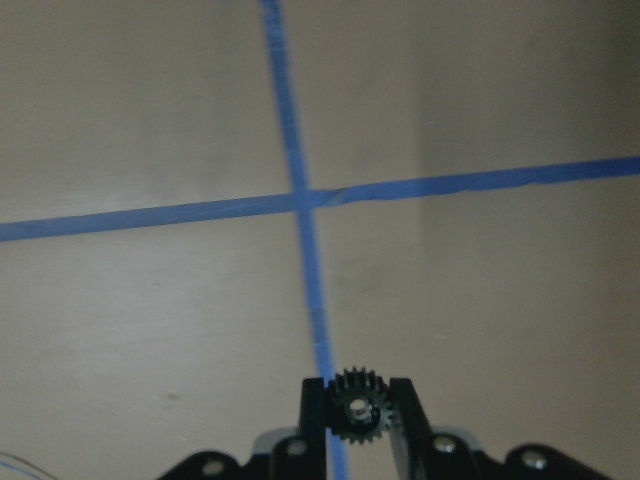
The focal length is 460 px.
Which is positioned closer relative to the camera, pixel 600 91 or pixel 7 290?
pixel 600 91

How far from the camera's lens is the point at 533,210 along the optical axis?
9.97 inches

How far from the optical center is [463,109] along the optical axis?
238 mm

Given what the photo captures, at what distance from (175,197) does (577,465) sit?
8.38 inches

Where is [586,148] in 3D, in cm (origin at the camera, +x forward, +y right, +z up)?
(24.4, 14.0, 4.9)

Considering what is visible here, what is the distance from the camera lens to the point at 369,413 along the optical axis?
5.77 inches

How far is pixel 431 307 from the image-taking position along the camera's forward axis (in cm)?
26.9

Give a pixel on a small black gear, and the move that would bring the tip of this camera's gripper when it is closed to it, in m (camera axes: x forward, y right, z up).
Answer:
[357, 405], offset (-0.012, -0.001, 0.005)

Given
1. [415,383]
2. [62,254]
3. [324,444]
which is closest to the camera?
[324,444]

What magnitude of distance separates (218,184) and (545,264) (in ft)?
0.613

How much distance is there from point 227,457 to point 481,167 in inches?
7.71

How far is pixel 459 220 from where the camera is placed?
254 mm

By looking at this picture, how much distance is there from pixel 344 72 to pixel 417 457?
0.597ft

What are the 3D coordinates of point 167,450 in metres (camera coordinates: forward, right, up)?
(0.295, -0.098, -0.133)

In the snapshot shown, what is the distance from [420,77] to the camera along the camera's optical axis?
23.3 cm

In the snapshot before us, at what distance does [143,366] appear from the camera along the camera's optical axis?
0.278 metres

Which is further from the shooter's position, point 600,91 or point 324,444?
point 600,91

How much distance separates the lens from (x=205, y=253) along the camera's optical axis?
0.849ft
